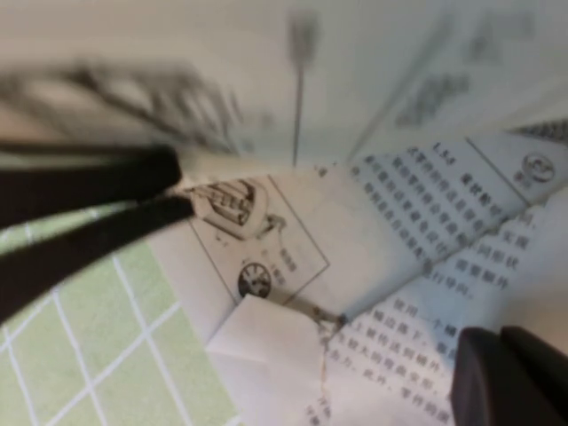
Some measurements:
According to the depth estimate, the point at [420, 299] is 135 millimeters from the camera.
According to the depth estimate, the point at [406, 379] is 134 millimeters from the camera.
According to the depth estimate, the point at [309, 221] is 156 millimeters from the camera.
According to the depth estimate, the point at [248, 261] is 166 millimeters from the camera.
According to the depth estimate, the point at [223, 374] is 166 millimeters from the camera.
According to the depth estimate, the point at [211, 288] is 172 millimeters from the camera.
